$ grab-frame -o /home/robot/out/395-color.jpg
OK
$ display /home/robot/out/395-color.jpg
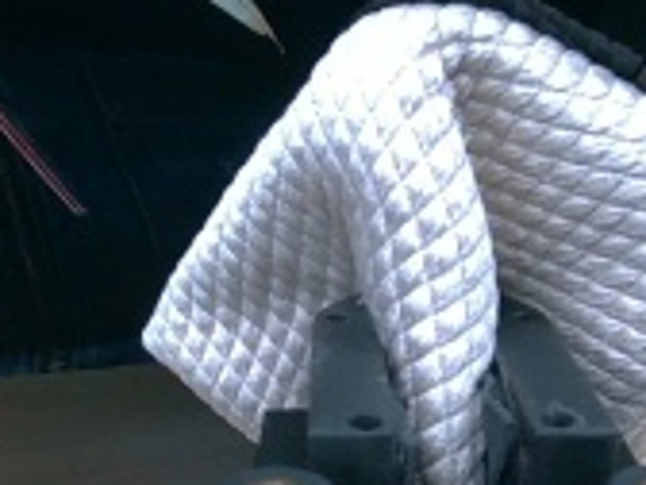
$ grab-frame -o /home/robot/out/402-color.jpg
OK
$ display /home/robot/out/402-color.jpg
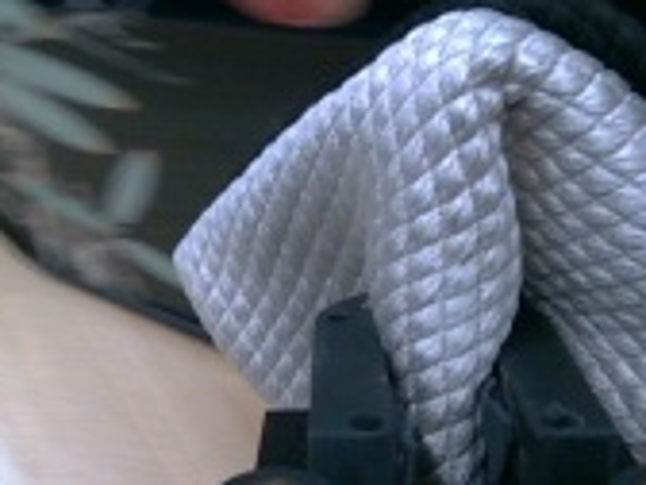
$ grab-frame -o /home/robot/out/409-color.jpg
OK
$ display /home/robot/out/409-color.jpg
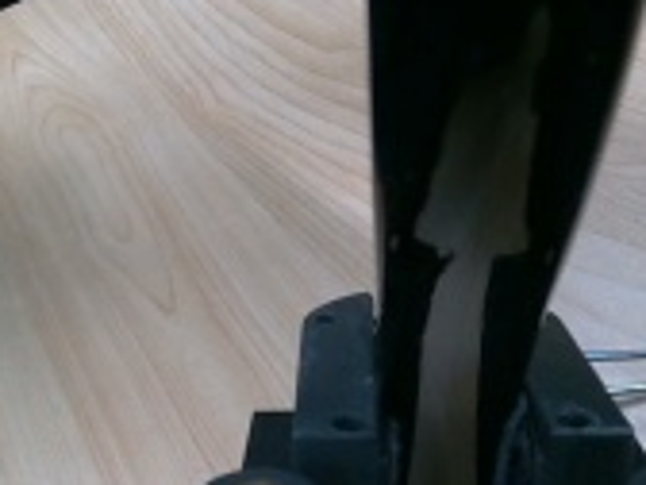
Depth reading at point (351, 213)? about 0.298 m
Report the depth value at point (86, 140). about 0.379 m
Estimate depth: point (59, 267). about 0.316 m
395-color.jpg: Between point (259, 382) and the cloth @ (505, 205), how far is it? about 0.038 m
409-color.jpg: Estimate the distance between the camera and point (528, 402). about 0.082 m
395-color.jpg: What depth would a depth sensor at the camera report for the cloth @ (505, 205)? about 0.090 m
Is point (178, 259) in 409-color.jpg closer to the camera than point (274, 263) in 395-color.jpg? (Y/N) N
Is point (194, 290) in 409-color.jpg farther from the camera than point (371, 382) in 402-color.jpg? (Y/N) Y
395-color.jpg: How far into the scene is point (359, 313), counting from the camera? about 0.095 m
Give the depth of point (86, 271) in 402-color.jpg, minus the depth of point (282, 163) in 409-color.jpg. -0.187 m
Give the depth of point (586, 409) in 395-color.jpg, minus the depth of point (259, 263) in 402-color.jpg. -0.024 m
